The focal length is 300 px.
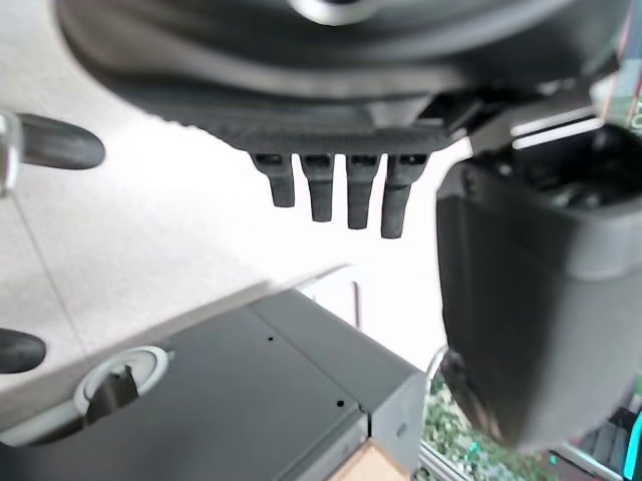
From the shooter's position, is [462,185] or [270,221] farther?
[270,221]

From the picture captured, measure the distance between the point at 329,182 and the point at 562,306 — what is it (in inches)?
4.04

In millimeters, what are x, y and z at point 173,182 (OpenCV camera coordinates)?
(-277, -115, 525)

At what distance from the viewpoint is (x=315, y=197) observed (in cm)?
15.0

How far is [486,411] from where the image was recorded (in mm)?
88

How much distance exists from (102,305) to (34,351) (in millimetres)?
101

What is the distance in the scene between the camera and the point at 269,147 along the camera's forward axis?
0.266 ft

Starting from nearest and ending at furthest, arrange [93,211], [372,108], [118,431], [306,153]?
[372,108]
[306,153]
[118,431]
[93,211]

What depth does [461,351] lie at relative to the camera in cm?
8.9

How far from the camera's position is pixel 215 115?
63 millimetres

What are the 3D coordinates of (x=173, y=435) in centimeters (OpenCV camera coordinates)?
(-20.2, 22.9, 38.2)

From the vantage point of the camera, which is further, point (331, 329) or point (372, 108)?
point (331, 329)

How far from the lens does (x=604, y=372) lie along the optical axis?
0.072m

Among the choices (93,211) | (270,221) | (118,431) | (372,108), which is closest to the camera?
(372,108)

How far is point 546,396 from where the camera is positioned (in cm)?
7.4

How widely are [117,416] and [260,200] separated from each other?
41.7 centimetres

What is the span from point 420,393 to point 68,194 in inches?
23.19

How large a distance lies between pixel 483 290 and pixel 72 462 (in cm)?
50.1

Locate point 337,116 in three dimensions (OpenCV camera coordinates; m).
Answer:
(0.000, -0.028, 0.064)

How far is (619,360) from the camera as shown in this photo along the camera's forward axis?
7.1cm

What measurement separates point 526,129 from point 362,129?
0.033 m

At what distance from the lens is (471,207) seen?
0.069 metres

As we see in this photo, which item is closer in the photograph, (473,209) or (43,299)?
(473,209)
